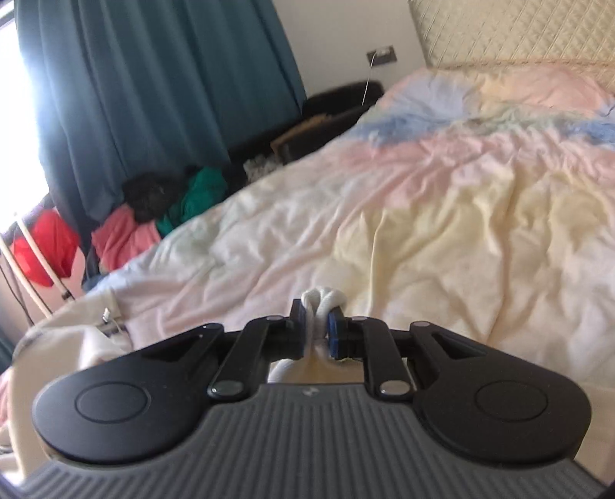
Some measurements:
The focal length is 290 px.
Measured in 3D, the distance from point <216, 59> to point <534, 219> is 1.64 m.
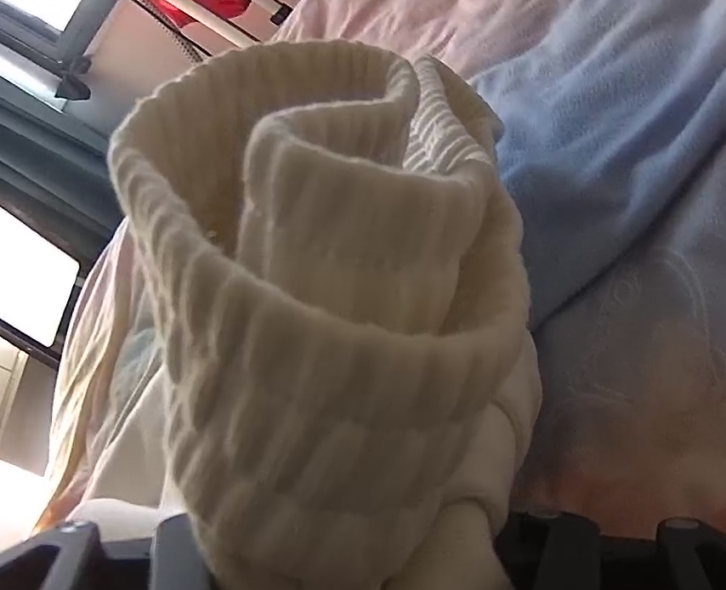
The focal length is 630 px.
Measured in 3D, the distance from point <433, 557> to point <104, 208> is 1.94 m.
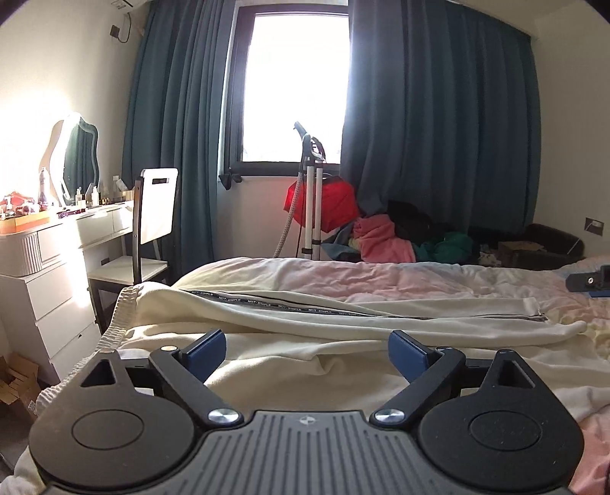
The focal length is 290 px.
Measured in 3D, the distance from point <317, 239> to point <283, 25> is 1.65 m.
